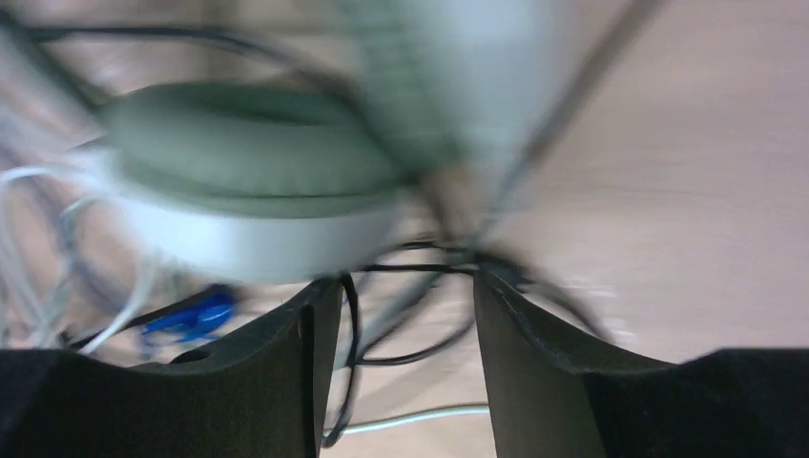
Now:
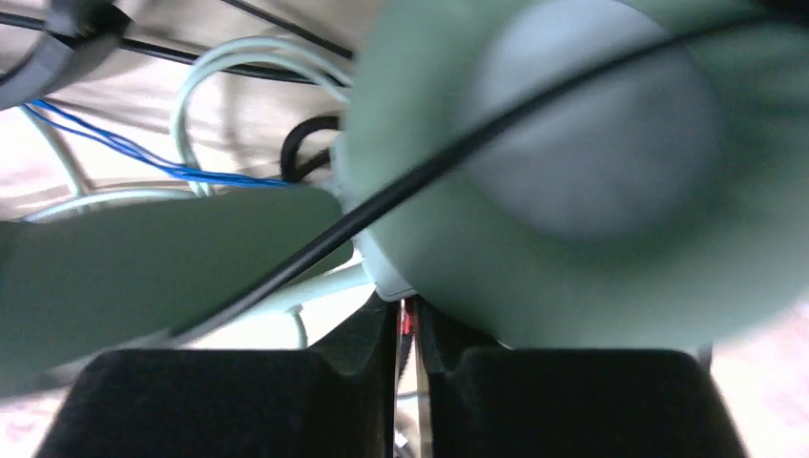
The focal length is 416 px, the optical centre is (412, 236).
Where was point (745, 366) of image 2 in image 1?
out of view
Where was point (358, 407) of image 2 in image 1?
on the gripper
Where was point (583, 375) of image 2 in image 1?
on the gripper
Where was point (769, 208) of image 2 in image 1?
out of view
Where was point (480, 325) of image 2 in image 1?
on the gripper
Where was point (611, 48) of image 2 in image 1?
out of view
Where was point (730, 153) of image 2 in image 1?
out of view
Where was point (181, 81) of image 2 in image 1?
out of view
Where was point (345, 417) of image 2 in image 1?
on the gripper
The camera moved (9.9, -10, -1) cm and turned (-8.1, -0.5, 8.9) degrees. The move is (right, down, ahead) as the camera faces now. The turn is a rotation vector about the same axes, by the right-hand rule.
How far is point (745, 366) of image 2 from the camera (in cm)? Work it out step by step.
Same point in image 1: out of view, so can't triangulate
Depth by eye ≈ 17.9 cm
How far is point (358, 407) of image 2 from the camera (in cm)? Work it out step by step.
Same point in image 1: it moves with the camera, so can't triangulate
Depth by eye ≈ 4.8 cm
